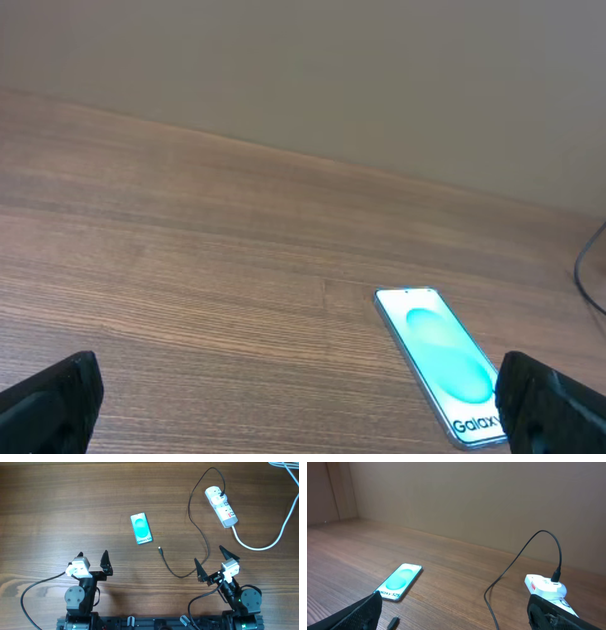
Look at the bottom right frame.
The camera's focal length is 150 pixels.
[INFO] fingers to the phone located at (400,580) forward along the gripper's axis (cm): 25.0
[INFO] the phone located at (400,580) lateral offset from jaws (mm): left: 144
